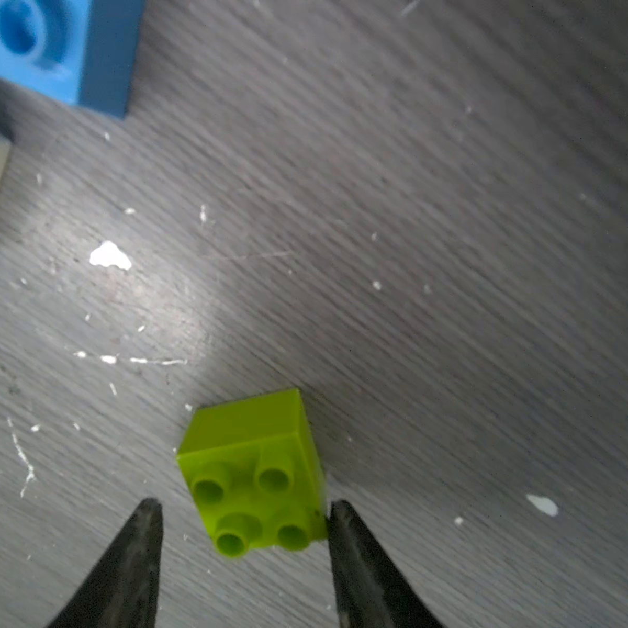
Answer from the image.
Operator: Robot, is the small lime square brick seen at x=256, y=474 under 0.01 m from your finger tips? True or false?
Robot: False.
